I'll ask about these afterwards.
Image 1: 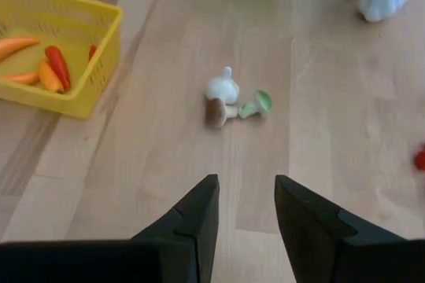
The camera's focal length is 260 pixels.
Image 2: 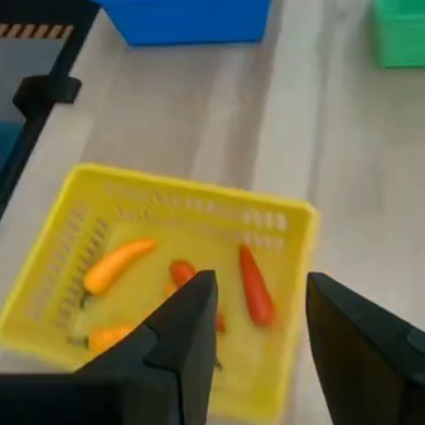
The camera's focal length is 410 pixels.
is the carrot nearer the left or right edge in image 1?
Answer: left
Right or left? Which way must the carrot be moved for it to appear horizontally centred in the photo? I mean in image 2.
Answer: right
